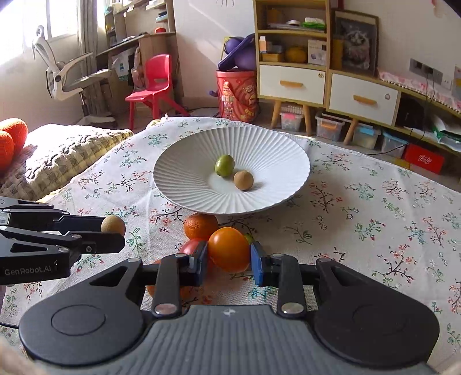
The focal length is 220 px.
Question: Between the yellowish-brown fruit at (113, 226) and the image centre, which has the smaller pixel x-coordinate, the object or the centre?
Answer: The object

Question: To shift a digital zoom from framing the yellowish-brown fruit at (113, 226) to framing the brown fruit at (243, 180), which horizontal direction must the view pan in the image, right or left?
Answer: Right

Question: Suppose the red chair at (154, 83) and the brown fruit at (243, 180) swapped positions. From the camera's view, which side of the red chair at (154, 83) would the brown fruit at (243, 180) sit on, left or right?
Answer: Left

Question: Does the red chair at (154, 83) fall inside the right half of the frame?
Answer: No

Question: Rejecting the object shown lower in the frame, which of the green fruit at (224, 165) or the orange tomato at (229, 249) would be chosen?
Answer: The green fruit

